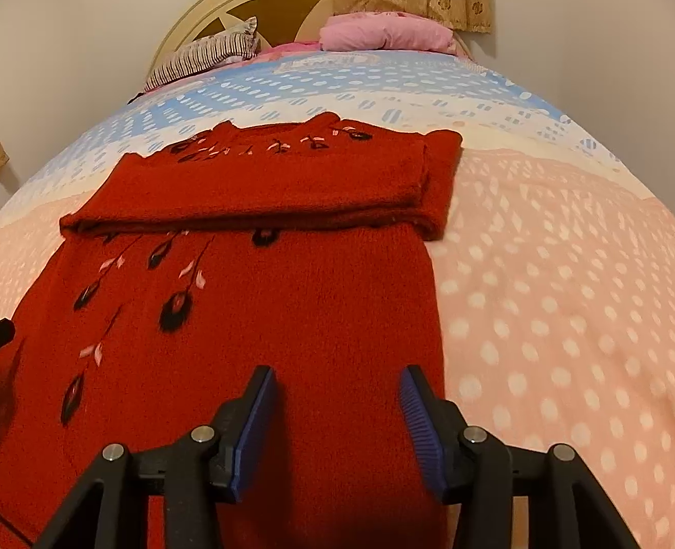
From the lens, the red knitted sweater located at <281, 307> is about 15.9 centimetres away.
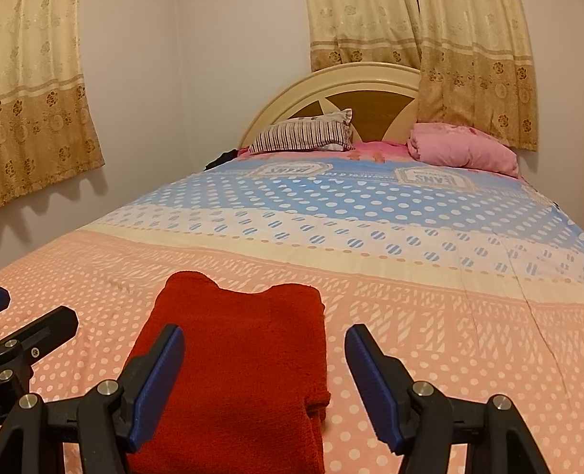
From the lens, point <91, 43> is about 126.0 centimetres away.
